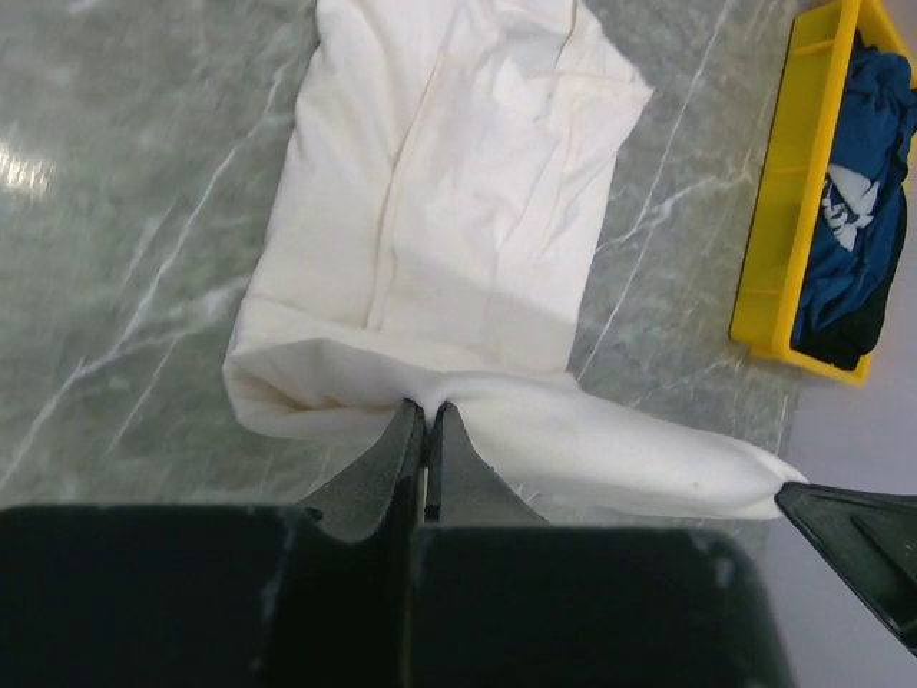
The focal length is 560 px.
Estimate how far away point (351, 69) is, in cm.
29.9
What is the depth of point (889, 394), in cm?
65.7
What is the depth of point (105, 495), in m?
0.255
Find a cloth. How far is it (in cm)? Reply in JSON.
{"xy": [877, 122], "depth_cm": 56.6}
